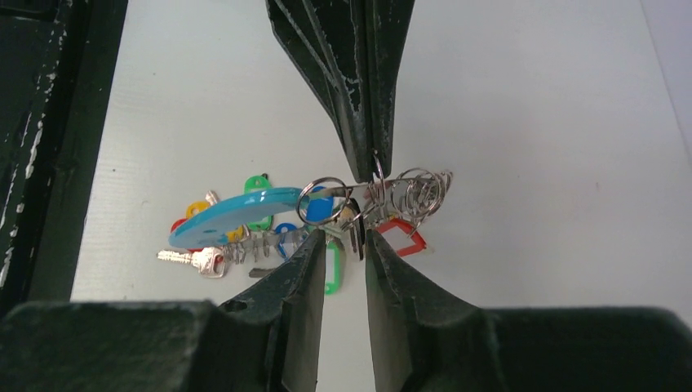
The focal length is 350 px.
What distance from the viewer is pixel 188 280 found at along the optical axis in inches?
10.87

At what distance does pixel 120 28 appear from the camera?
323 mm

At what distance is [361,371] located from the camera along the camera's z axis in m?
0.29

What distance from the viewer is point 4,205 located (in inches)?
10.04

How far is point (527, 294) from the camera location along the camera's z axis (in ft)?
1.17

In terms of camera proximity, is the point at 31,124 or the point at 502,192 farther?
the point at 502,192

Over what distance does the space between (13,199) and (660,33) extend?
81.0 centimetres

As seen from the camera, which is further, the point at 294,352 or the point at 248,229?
the point at 248,229

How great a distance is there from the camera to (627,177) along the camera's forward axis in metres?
0.44

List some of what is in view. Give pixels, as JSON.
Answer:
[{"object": "keyring", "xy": [244, 208]}]

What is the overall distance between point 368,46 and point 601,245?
41.8cm

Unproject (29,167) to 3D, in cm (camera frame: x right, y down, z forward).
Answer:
(-24.5, -2.2, 26.6)

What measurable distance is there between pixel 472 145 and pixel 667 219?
0.928 feet

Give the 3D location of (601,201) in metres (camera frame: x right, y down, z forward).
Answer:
(0.303, 0.006, 0.418)

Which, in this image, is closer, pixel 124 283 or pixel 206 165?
pixel 124 283

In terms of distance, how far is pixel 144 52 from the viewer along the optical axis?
0.32m

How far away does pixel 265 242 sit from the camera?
0.977ft

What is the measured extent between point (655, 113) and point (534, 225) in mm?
294
